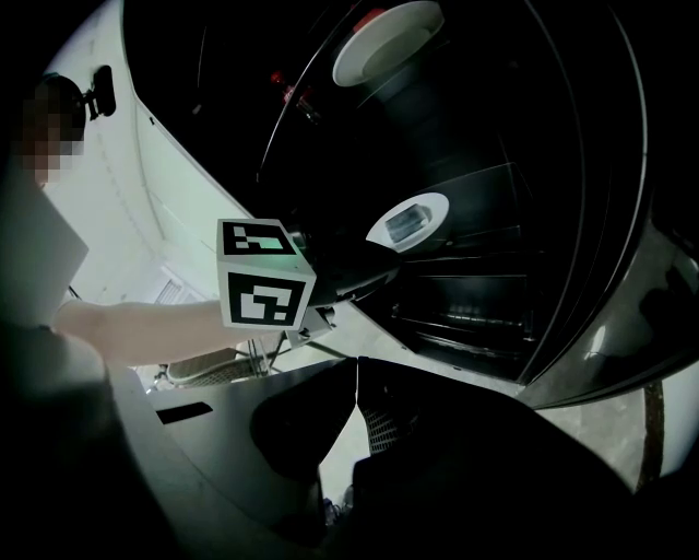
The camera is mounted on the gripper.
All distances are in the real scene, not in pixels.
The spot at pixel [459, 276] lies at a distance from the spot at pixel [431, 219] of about 22.4 cm.
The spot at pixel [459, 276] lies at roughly 36.5 cm from the camera.
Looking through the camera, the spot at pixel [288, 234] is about 13.8 cm away.
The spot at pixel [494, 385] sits 34.0 cm from the camera.
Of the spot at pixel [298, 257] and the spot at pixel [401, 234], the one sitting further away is the spot at pixel [401, 234].
